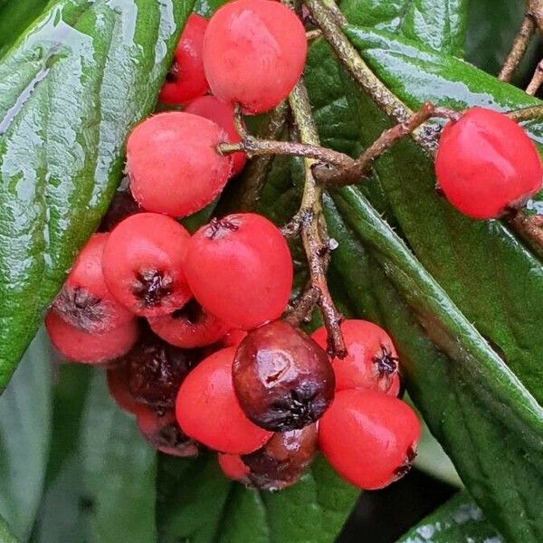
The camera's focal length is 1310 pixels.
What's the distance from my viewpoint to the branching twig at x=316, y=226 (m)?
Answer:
Roughly 0.078 m.
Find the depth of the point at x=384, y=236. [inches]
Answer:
Roughly 3.3 in.
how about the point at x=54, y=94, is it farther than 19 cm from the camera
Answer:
No.
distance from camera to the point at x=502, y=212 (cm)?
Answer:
Roughly 7.4 cm.
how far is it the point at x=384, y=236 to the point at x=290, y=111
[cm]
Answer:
Roughly 1.0 cm.
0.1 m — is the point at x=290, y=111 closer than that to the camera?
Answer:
Yes.
